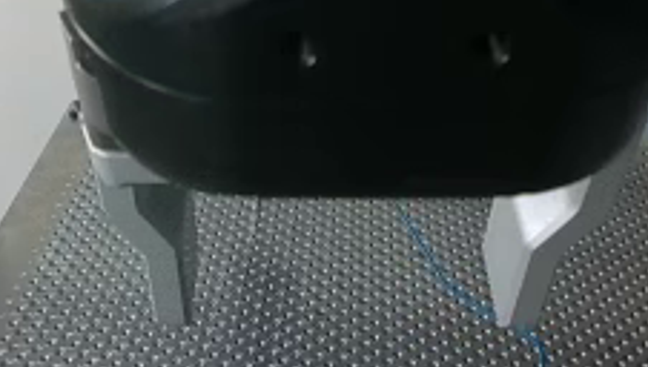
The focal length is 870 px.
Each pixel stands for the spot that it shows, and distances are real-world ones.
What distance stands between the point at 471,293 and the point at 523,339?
71 millimetres

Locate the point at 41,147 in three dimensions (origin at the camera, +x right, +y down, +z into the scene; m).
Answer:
(-0.551, -0.070, 1.691)

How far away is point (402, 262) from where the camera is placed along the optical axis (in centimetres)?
86.4

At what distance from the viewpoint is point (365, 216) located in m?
0.929

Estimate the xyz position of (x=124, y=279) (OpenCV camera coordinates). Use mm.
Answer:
(-188, 90, 810)

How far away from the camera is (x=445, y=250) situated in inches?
34.83

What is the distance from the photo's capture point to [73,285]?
0.797m

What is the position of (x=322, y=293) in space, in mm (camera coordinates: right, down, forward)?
(-1, 103, 812)

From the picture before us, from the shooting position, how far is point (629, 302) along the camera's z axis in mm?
834

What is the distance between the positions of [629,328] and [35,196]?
0.608m

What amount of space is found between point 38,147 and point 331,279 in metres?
1.039

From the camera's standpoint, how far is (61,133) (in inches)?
40.59

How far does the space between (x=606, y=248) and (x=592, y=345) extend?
0.518 feet

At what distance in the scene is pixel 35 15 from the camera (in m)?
1.544

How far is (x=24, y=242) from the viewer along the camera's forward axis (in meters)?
0.848

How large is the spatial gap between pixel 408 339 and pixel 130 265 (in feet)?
0.904

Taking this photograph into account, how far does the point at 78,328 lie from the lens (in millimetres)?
749
